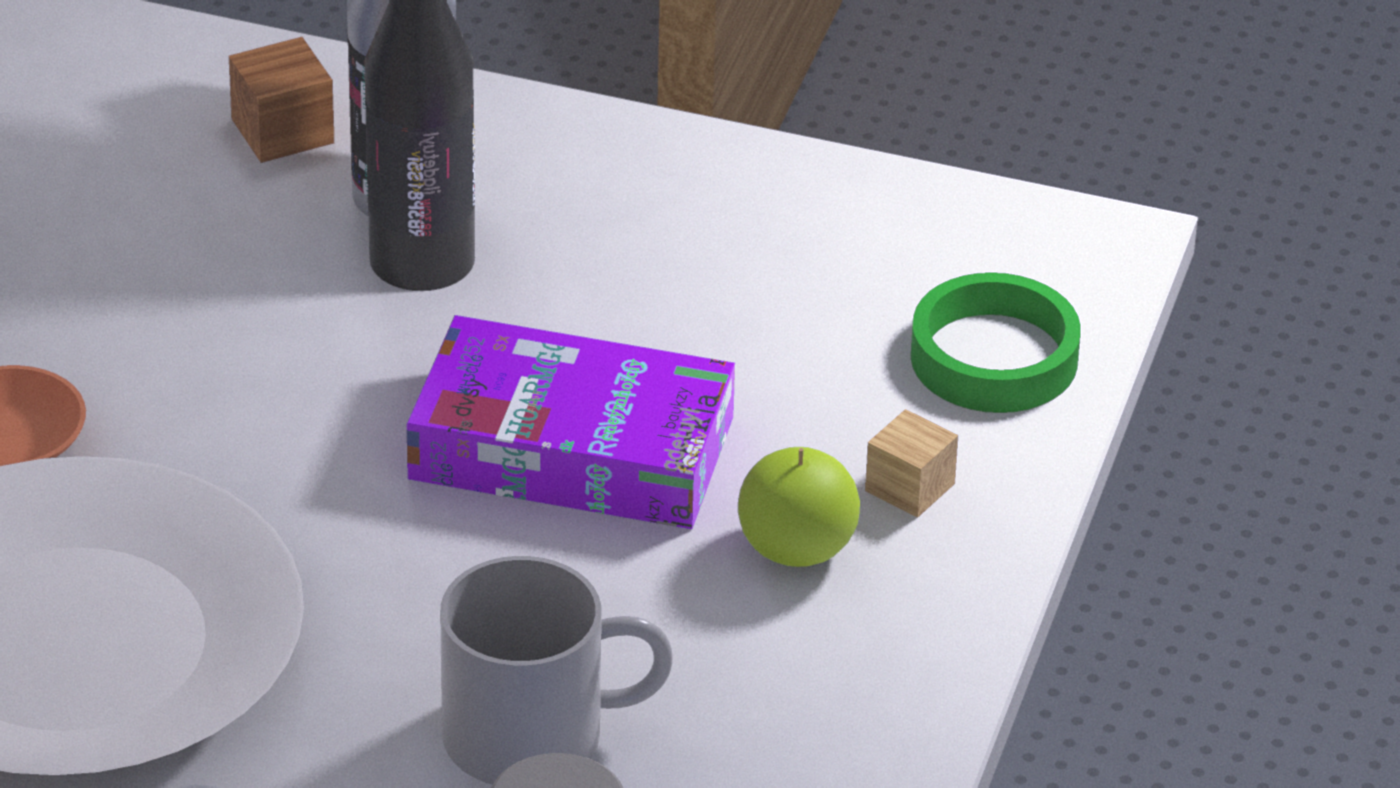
Please identify which of the mug seen at <530, 664> and the cube seen at <281, 99> is nearest the camera.
[a] the mug [b] the cube
=> [a]
Distance between the box seen at <571, 421> and the cube seen at <281, 99> please
[a] 66 cm [b] 134 cm [c] 33 cm
=> [c]
Depth estimate for the spot at pixel <1, 689>, please.
[a] 138 cm [b] 270 cm
=> [b]
How far does the spot at pixel <930, 453> lie from the point of view of this shot?
[a] 533 cm [b] 281 cm
=> [b]
Which object lies further away from the lens, the spot at pixel <599, 781> or the spot at pixel <295, 101>?
[a] the spot at pixel <295, 101> [b] the spot at pixel <599, 781>
=> [a]
